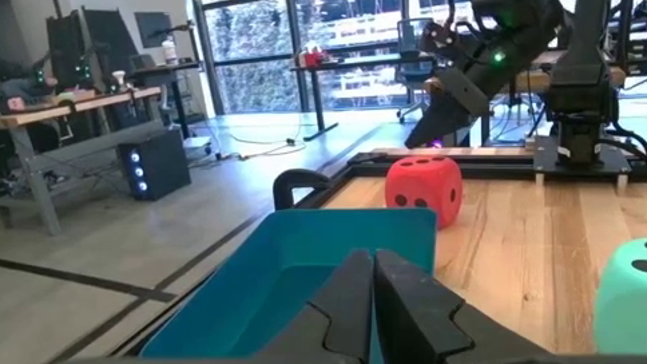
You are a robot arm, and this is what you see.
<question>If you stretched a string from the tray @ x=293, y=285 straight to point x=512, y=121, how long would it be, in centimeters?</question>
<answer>311.0 centimeters</answer>
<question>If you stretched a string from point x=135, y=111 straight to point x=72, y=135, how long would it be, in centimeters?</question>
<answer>56.4 centimeters</answer>
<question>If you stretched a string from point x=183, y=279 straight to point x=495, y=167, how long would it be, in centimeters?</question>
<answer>193.7 centimeters</answer>
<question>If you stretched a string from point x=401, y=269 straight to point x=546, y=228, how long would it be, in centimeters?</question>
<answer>49.2 centimeters</answer>
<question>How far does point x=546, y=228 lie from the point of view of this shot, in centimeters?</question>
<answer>51.2 centimeters</answer>
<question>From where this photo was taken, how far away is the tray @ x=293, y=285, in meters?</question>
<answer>0.459 meters</answer>
